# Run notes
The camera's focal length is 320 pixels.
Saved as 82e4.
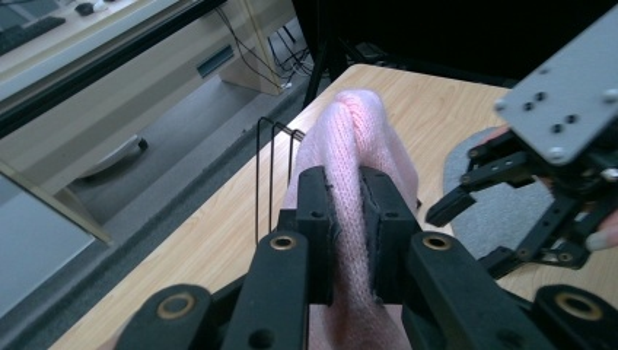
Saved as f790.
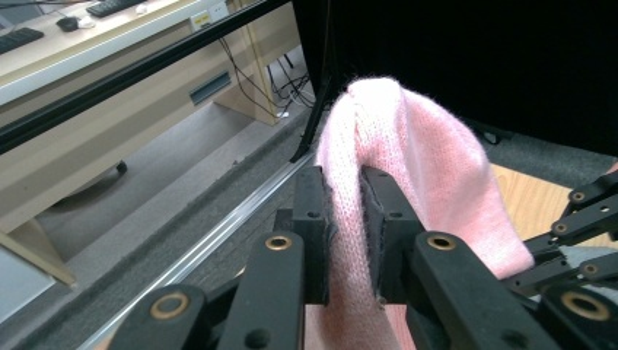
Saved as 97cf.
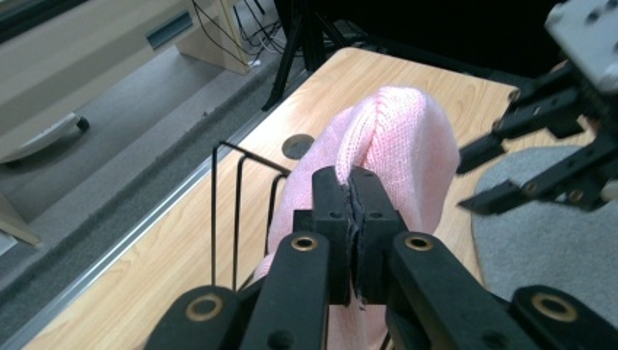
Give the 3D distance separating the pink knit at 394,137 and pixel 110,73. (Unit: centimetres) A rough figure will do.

135 cm

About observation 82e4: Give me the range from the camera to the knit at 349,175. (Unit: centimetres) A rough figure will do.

10 cm

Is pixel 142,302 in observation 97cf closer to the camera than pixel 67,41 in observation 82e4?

Yes

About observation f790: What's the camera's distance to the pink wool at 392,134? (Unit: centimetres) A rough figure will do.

10 cm

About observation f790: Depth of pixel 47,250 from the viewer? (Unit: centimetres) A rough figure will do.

125 cm

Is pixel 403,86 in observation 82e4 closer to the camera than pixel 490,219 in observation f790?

No

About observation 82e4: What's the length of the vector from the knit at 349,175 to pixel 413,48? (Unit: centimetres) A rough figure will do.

166 cm

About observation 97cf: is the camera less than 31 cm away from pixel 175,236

No

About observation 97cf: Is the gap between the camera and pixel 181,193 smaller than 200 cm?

Yes

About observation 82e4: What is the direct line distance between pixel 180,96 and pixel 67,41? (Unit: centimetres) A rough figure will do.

45 cm

